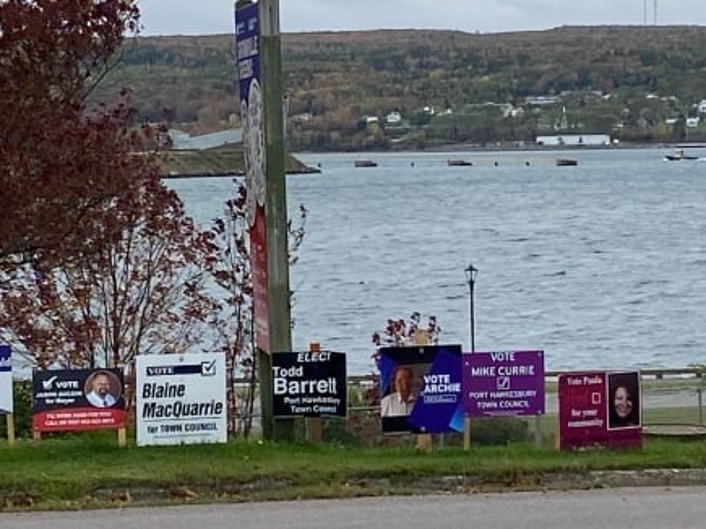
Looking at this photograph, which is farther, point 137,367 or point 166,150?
point 166,150

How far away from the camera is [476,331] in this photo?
6149cm

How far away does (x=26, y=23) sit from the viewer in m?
22.5

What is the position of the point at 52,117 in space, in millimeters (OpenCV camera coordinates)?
(-4122, -2018, 22971)

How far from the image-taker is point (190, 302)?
97.7ft

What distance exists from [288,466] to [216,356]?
186 cm

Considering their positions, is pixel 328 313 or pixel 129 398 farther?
pixel 328 313

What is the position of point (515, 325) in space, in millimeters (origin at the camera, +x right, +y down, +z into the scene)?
(6389, 2397, 65533)

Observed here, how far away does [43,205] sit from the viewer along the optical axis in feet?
74.6

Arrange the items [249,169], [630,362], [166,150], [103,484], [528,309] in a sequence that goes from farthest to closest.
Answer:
[528,309], [630,362], [166,150], [249,169], [103,484]

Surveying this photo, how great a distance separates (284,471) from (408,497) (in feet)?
3.90

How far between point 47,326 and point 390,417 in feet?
47.0

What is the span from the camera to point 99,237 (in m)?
24.2

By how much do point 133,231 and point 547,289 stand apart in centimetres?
5329

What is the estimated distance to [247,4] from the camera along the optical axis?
17.1 metres

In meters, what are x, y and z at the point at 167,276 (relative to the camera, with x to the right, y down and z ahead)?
(-3.24, 0.21, 29.30)

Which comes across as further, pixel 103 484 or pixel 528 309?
pixel 528 309

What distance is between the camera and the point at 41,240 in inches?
909

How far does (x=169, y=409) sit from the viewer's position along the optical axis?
52.1 ft

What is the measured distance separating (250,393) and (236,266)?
18.8 ft

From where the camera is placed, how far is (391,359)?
16.0m

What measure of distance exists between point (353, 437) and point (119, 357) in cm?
1010

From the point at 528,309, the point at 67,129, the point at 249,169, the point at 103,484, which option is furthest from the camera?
the point at 528,309
